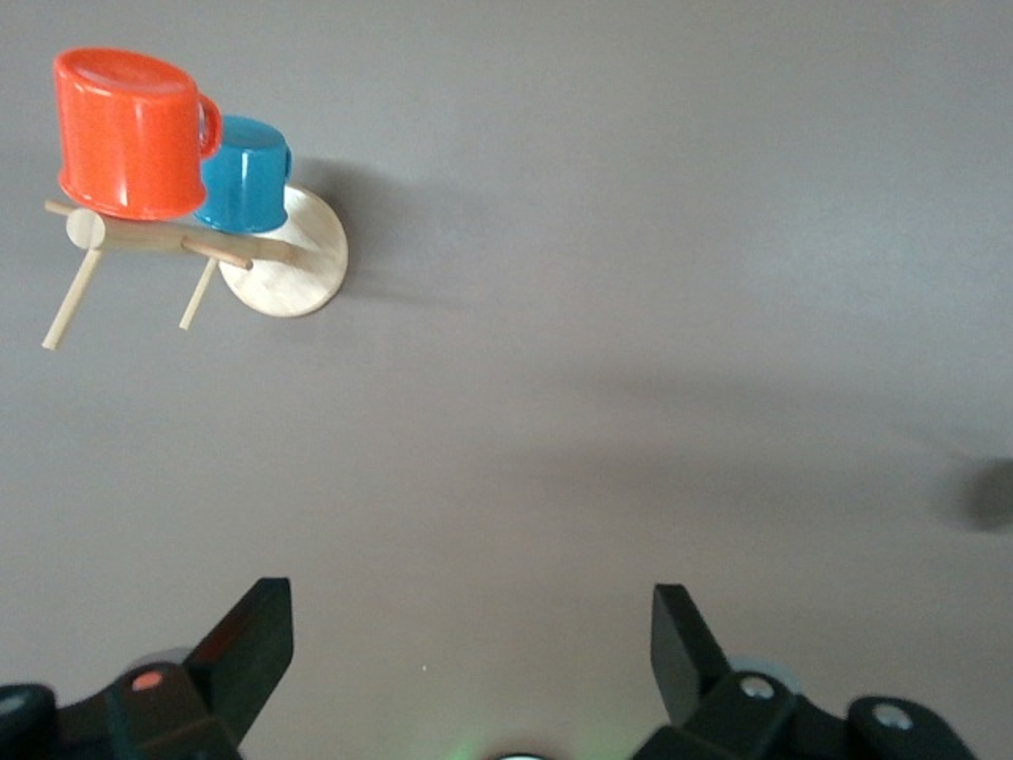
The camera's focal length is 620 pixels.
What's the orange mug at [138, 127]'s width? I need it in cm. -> 8.8
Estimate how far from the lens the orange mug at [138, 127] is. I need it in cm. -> 32.3
